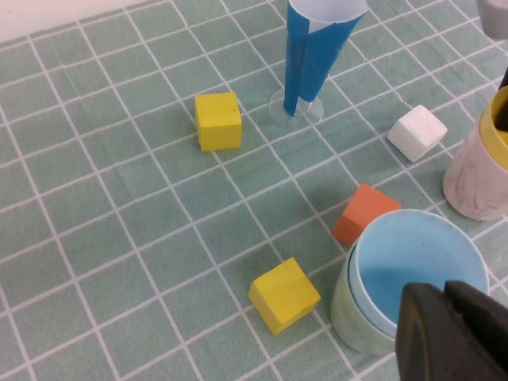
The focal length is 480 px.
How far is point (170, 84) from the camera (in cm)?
50.0
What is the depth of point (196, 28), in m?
0.549
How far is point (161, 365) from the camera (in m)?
0.351
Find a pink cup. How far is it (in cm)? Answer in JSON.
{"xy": [475, 182], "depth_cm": 40.1}
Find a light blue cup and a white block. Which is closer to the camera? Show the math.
Light blue cup: at (408, 245), depth ≈ 31.3 cm
White block: at (417, 132), depth ≈ 45.5 cm
Depths: 31.3 < 45.5
Closer to the camera: light blue cup
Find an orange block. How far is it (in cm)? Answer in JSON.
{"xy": [367, 204], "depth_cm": 38.8}
